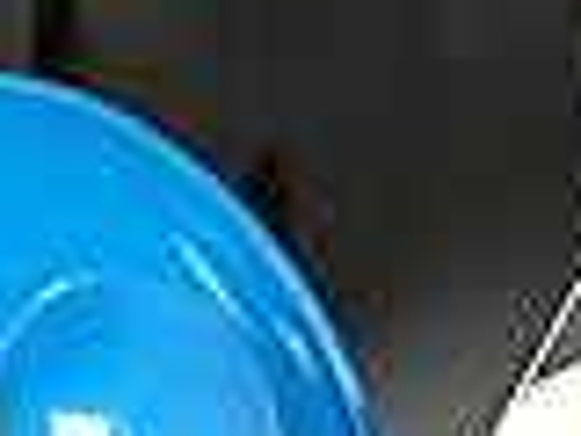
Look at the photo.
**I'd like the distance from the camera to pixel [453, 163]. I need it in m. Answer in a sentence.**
From the lens, pixel [453, 163] is about 0.419 meters away.

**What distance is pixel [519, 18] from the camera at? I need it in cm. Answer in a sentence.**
From where the picture was taken, pixel [519, 18] is about 42.7 centimeters away.

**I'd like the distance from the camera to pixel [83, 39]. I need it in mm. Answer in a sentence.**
The distance between the lens and pixel [83, 39] is 582 millimeters.

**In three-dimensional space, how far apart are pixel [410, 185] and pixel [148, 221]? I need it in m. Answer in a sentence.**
The Euclidean distance from pixel [410, 185] to pixel [148, 221] measures 0.291 meters.

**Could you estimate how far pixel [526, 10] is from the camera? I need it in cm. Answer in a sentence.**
Looking through the camera, pixel [526, 10] is about 42.6 centimeters away.

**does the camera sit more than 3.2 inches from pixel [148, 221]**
Yes

